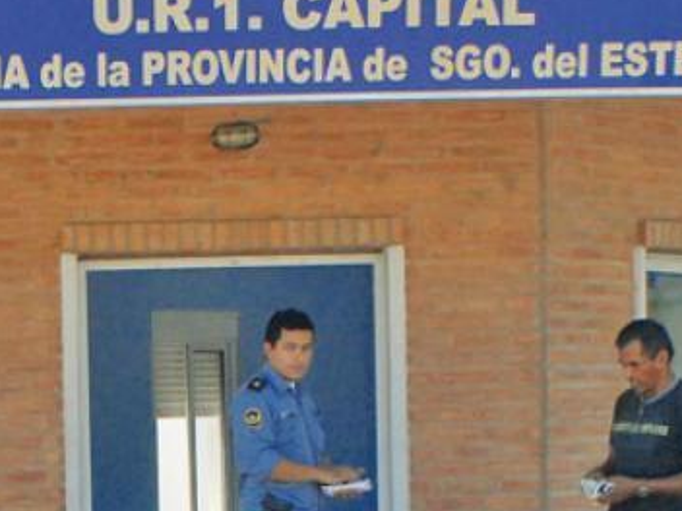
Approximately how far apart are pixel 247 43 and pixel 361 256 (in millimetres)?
1977

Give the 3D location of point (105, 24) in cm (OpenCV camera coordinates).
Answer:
(-83, -81, 631)

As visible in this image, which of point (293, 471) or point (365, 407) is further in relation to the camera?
point (365, 407)

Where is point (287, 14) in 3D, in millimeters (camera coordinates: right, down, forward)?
(-187, -847, 6303)

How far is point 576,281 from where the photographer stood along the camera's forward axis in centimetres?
809

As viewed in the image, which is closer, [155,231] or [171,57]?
[171,57]

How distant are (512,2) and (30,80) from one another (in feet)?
5.65

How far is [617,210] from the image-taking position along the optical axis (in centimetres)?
825

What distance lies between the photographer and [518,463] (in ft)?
26.2

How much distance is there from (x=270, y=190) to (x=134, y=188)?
1.96 ft

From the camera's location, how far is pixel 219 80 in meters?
6.32

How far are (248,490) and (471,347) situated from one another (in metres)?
1.51

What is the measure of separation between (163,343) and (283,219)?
165cm

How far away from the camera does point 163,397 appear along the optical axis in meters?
9.44

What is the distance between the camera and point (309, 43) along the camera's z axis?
6310 mm

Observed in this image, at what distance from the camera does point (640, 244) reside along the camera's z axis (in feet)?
27.3

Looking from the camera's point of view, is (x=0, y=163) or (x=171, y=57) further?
(x=0, y=163)

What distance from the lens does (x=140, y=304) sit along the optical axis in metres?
9.15

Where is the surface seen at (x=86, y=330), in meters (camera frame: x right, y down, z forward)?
(-1.14, 0.34, 8.08)

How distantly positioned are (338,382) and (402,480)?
923 millimetres

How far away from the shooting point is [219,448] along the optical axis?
376 inches
